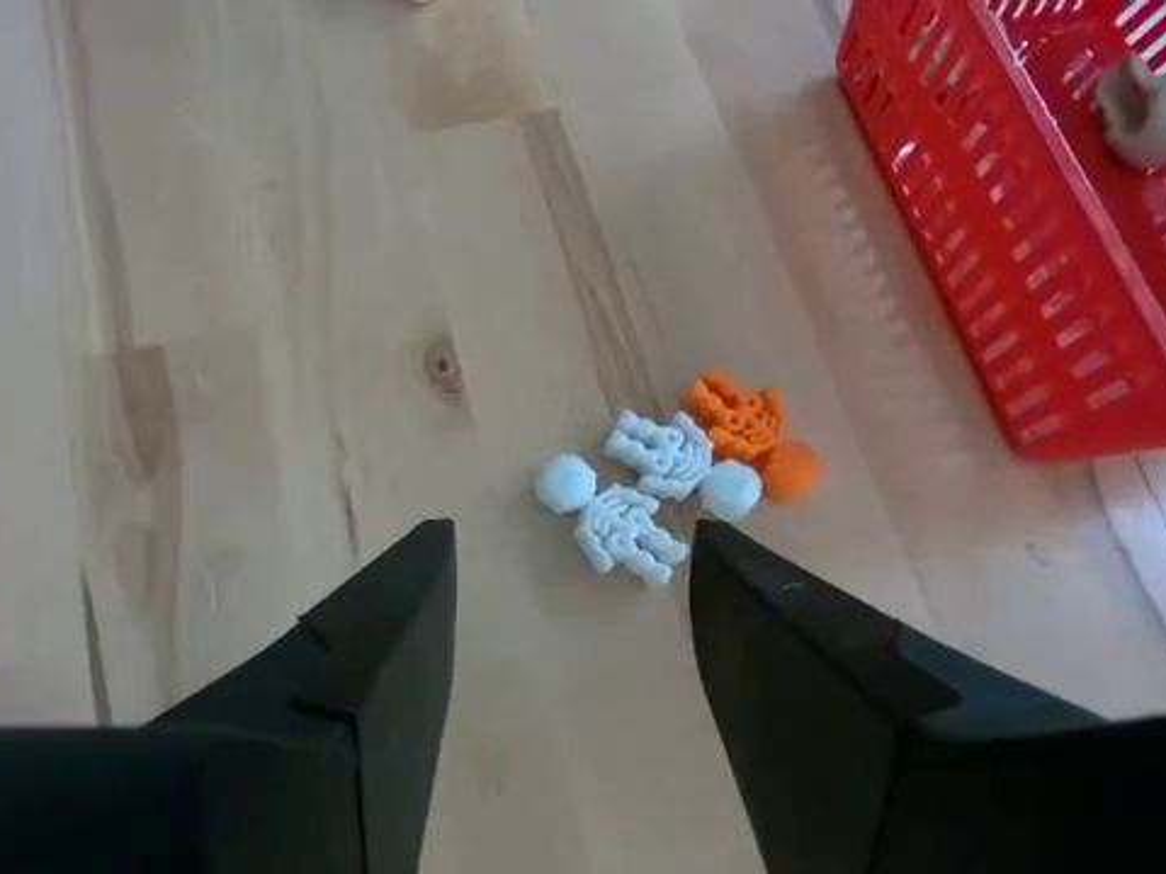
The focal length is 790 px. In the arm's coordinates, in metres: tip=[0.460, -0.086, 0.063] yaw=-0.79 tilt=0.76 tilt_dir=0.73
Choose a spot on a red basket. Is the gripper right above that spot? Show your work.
Red basket: pixel (1116, 268)
Going straight down, the gripper lands at: (548, 637)
Offset right in the image ≈ 0.100 m
Offset up in the image ≈ 0.060 m
Image right, in the arm's axes = (cos(yaw), sin(yaw)) = (cos(-0.79), sin(-0.79)) = (0.704, -0.710)
Image up, in the arm's axes = (-sin(yaw), cos(yaw)) = (0.710, 0.704)
Move = offset right · image right + offset up · image up = 0.100 · (0.704, -0.710) + 0.060 · (0.710, 0.704) = (0.113, -0.029) m
Goal = tip + move = (0.460, -0.086) + (0.113, -0.029) = (0.573, -0.115) m
Distance to move = √(0.113² + (-0.029)²) = 0.117 m
Lined up (within 0.02 m)? 0.117 ≥ 0.02, so no
